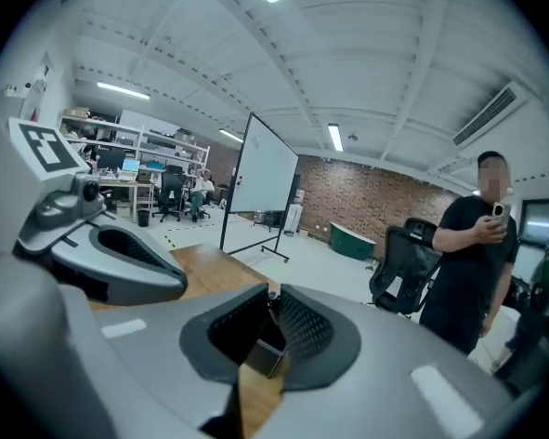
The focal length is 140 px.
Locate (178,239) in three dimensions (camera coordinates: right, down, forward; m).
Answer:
(-1.626, 0.347, 2.122)

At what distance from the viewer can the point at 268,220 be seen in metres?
4.354

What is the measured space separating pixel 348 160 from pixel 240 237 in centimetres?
375.5

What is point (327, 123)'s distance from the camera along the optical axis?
2807 millimetres

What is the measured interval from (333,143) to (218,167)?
431.6 cm

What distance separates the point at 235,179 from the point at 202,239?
171.9cm

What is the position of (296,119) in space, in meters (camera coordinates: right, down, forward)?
(0.546, -2.465, 2.992)

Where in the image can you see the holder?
(258,351)

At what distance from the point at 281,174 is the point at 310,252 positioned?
2089 mm

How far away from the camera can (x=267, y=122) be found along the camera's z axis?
3443 mm

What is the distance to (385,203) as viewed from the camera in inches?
131.34

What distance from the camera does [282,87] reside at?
6.442 feet

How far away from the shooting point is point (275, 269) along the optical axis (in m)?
2.129

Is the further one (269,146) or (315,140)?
(315,140)

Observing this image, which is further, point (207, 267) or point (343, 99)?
point (343, 99)

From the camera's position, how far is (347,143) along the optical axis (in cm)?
348.1

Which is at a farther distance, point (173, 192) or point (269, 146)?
point (173, 192)

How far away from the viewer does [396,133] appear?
189.2cm
